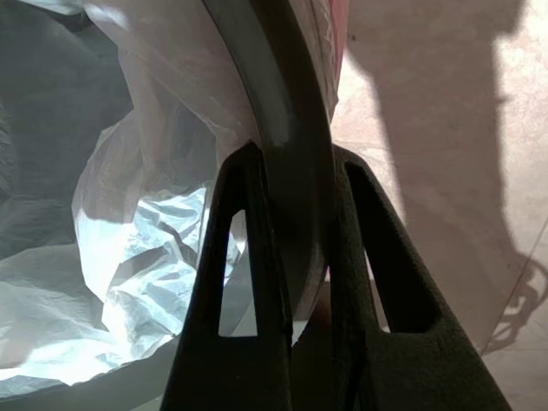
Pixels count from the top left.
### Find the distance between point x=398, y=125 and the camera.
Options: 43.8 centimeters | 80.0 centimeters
43.8 centimeters

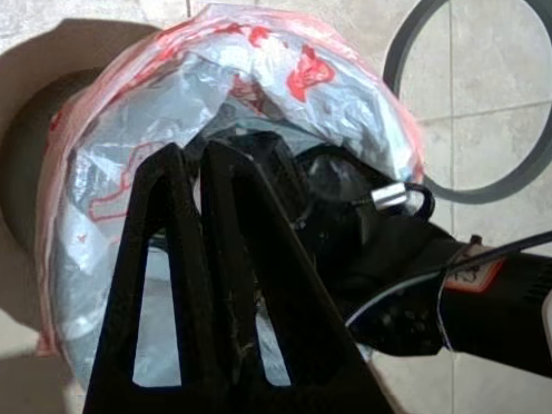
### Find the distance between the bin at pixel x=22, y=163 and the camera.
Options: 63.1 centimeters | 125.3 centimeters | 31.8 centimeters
63.1 centimeters

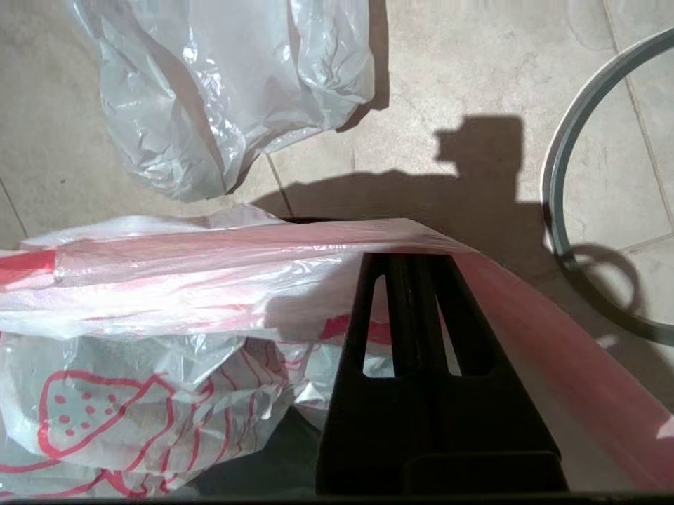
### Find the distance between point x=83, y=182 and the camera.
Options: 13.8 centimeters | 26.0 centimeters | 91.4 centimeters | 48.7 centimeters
48.7 centimeters

